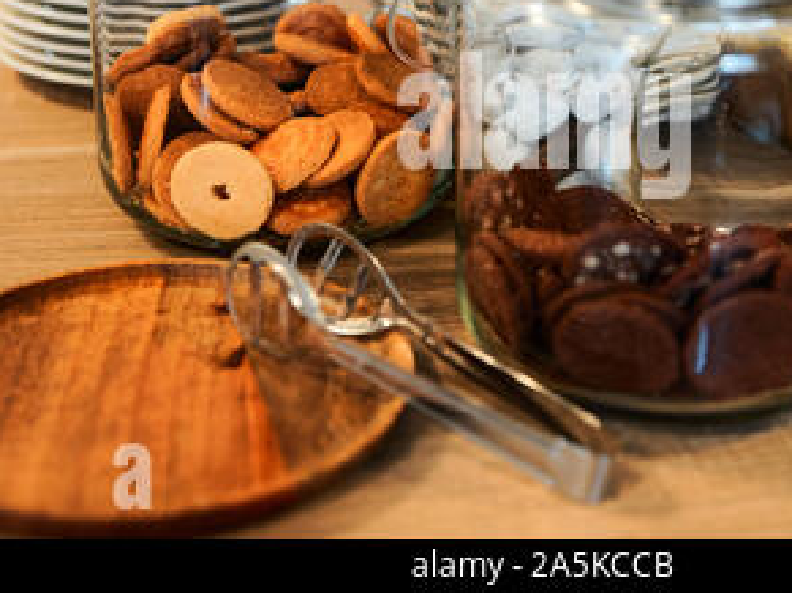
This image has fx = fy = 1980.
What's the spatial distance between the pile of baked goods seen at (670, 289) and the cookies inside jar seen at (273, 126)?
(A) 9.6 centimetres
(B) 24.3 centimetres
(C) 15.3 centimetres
(B)

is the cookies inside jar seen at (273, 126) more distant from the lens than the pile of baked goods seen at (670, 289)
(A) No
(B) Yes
(B)

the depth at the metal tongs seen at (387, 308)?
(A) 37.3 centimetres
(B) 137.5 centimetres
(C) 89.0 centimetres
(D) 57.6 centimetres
(C)

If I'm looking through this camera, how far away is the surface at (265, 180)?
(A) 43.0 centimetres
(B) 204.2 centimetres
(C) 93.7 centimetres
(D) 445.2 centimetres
(C)

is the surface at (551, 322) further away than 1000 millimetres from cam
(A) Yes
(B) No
(B)

